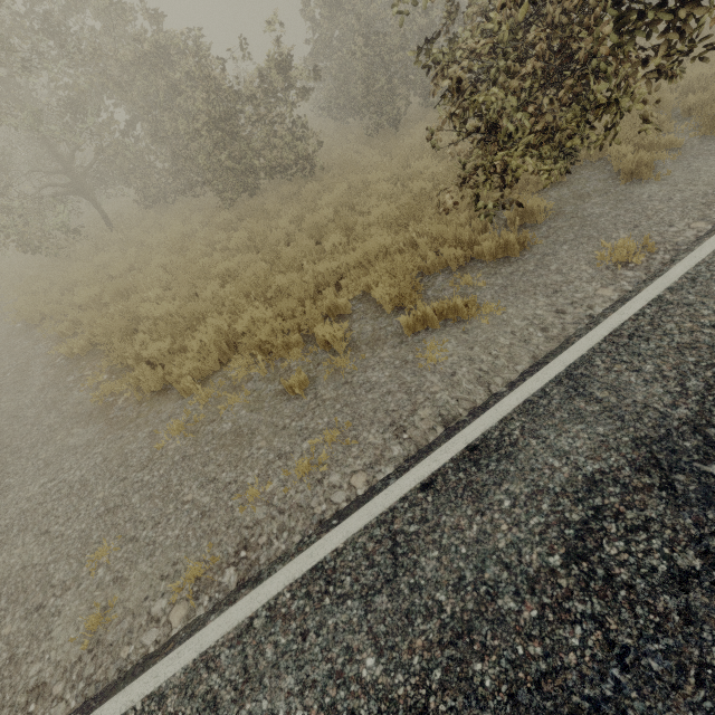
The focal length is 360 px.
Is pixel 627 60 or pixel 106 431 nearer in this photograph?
pixel 627 60

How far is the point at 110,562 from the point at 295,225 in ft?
27.3

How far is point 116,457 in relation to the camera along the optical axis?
5.05 meters

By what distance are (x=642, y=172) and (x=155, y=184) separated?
1727 cm

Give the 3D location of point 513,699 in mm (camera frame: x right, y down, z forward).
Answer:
(916, 2013, 2102)

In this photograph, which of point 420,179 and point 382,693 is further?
point 420,179

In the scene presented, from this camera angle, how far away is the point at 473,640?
2355 millimetres

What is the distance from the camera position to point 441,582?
2656 millimetres

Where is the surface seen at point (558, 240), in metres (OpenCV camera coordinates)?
(3.28, -1.91, 5.85)

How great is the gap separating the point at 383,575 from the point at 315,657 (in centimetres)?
71

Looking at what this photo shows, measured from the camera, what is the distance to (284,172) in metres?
12.2

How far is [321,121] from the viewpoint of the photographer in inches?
864

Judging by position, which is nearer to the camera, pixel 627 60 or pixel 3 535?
pixel 627 60

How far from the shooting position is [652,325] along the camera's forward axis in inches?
152

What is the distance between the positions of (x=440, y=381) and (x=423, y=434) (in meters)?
0.80

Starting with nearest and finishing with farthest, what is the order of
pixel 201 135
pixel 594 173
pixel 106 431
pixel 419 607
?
pixel 419 607 < pixel 106 431 < pixel 594 173 < pixel 201 135

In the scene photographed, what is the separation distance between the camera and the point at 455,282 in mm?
5824

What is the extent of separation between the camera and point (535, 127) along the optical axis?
194 inches

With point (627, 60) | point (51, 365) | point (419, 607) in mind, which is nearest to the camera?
point (419, 607)

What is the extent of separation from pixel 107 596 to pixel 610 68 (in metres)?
7.16

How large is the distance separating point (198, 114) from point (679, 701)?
578 inches

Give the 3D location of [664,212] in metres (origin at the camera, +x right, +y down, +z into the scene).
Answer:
(4.79, -2.26, 5.58)

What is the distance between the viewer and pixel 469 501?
305cm
